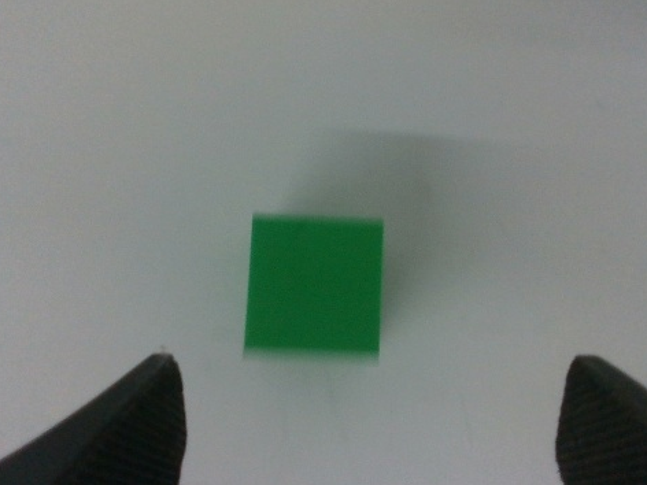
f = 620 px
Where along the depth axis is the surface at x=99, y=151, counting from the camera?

About 27.8 centimeters.

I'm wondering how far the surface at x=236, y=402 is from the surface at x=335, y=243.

About 8.9 centimeters.

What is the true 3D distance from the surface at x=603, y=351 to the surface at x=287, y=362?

About 14.1 centimeters.

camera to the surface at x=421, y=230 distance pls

About 27.9 centimeters.

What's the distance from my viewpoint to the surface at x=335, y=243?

About 23.3 centimeters.

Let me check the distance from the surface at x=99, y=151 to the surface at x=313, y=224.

About 11.1 centimeters.

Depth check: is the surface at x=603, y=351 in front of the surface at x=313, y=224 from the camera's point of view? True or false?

False.

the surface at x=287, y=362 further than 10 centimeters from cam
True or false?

True.

